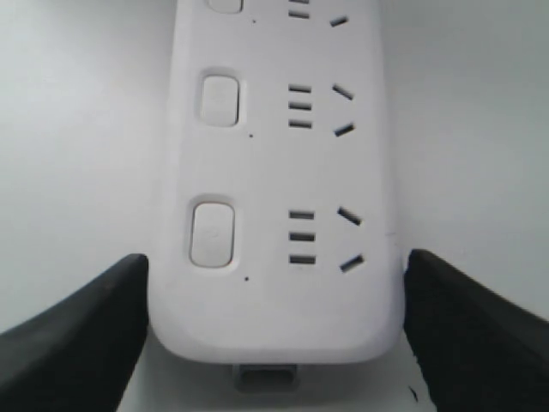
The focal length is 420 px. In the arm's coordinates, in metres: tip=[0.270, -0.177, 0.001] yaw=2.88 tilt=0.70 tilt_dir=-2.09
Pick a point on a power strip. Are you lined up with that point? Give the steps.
Power strip: pixel (277, 269)
Spot straight below the gripper: (278, 299)
Offset right in the picture ≈ -0.002 m
Offset up in the picture ≈ 0.008 m
Picture right, in the arm's axes = (cos(yaw), sin(yaw)) = (cos(2.88), sin(2.88)) = (-0.966, 0.259)
Picture up, in the arm's axes = (-sin(yaw), cos(yaw)) = (-0.259, -0.966)
Move = offset right * picture right + offset up * picture up = -0.002 * (-0.966, 0.259) + 0.008 * (-0.259, -0.966) = (0.000, -0.008) m
New position = tip + move = (0.270, -0.177) + (0.000, -0.008) = (0.270, -0.185) m
Length of the move = sqrt(0.000^2 + (-0.008)^2) = 0.008 m
Lined up (within 0.02 m)? 0.008 < 0.02, so yes
